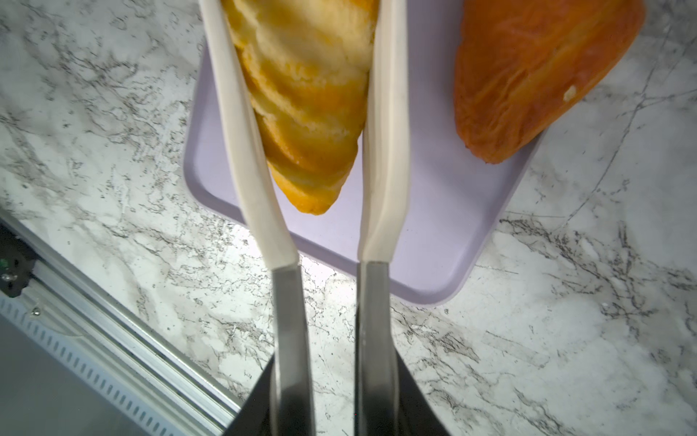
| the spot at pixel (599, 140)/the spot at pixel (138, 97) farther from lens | the spot at pixel (138, 97) |
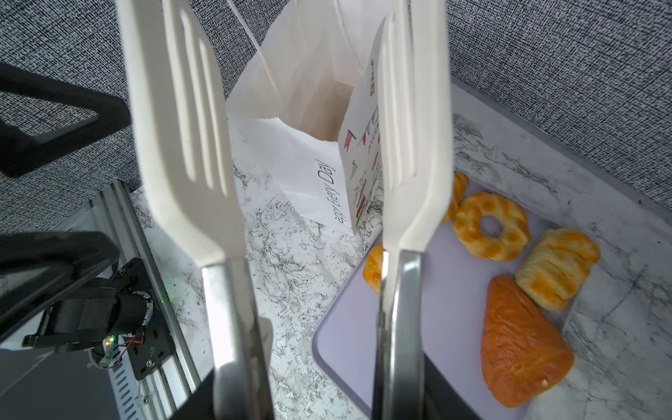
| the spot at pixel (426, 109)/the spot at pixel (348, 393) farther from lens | the spot at pixel (348, 393) |
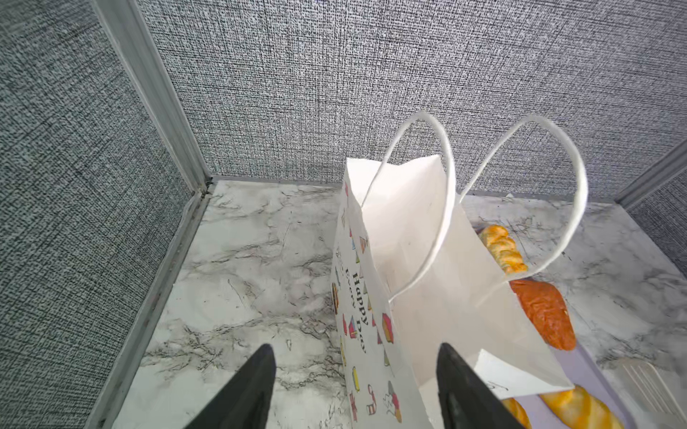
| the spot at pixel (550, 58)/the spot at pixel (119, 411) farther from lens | the spot at pixel (550, 58) |
